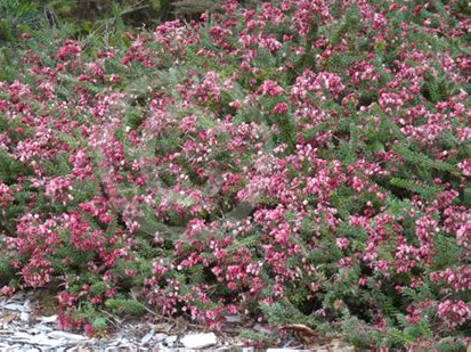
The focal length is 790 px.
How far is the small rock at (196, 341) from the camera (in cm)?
325.6
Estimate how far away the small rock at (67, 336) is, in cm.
338.9
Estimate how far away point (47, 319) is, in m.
3.541
